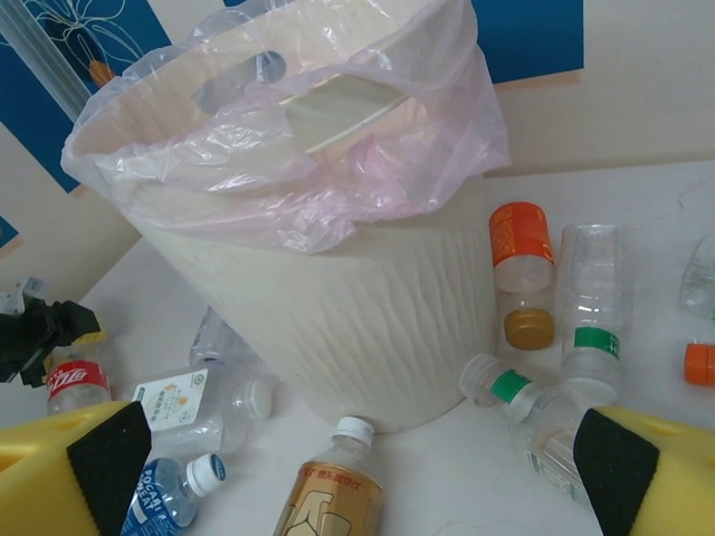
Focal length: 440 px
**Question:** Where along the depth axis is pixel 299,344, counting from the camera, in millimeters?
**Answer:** 285 millimeters, roughly.

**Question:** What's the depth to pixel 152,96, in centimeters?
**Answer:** 33.1 centimeters, roughly.

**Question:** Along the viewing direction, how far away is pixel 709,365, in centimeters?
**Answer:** Pixel 709,365 sits about 30.5 centimeters away.

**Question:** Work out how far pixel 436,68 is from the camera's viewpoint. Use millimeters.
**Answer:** 195 millimeters from the camera.

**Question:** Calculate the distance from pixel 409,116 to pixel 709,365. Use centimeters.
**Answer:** Around 28.3 centimeters.

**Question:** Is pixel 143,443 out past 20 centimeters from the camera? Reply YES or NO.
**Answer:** NO

